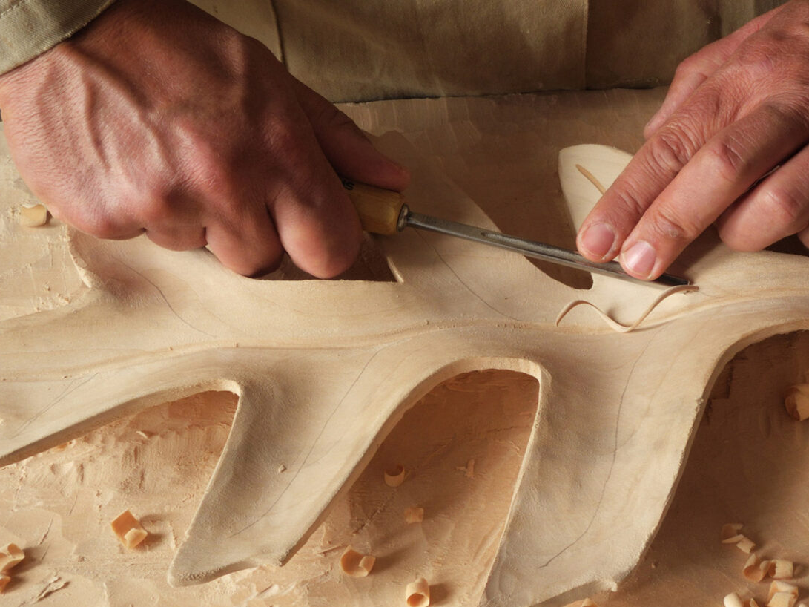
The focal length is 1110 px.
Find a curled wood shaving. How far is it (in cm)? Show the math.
Pixel: (626, 326)
Edge pixels: (556, 323), (698, 289)
Size in pixels = √((698 − 556)² + (323 − 289)²) = 146 px
Real size ≈ 6.9 cm
Depth = focal length × real size ÷ size in pixels = 1110 × 6.9 ÷ 146 = 52.5 cm
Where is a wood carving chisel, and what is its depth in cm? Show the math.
Pixel: (401, 217)
Edge pixels: (349, 197), (689, 283)
Size in pixels = √((689 − 349)² + (283 − 197)²) = 351 px
Real size ≈ 16.7 cm
Depth = focal length × real size ÷ size in pixels = 1110 × 16.7 ÷ 351 = 52.8 cm
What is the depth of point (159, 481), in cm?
52.2
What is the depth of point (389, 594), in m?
0.491
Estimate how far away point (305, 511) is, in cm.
45.8
